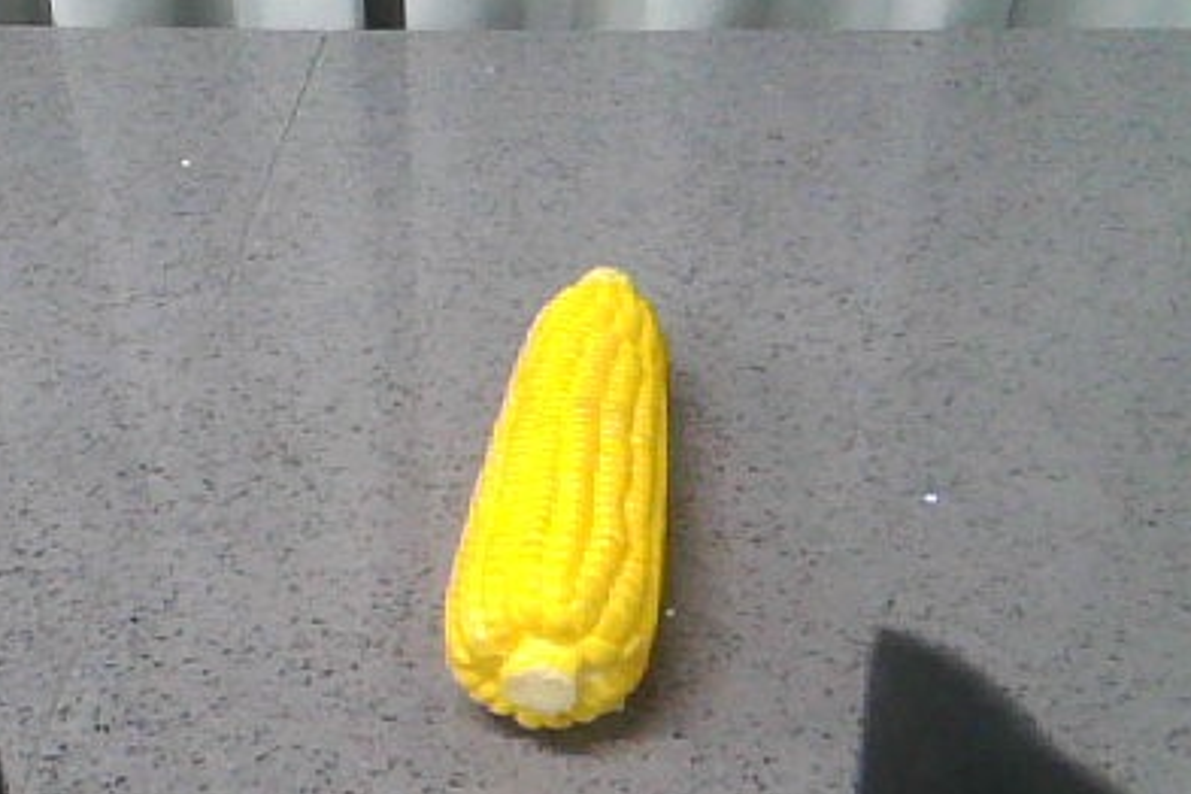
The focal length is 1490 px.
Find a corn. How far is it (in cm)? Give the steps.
Position in the image: (559, 559)
Endpoints: (480, 477), (666, 520)
Size in pixels = √((666 - 480)² + (520 - 477)²) = 191 px
True size ≈ 4.8 cm
Depth = focal length × true size / size in pixels = 1490 × 4.8 / 191 = 37.4 cm
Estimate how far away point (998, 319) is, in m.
0.498
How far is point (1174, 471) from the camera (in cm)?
43.2
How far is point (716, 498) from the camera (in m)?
0.431
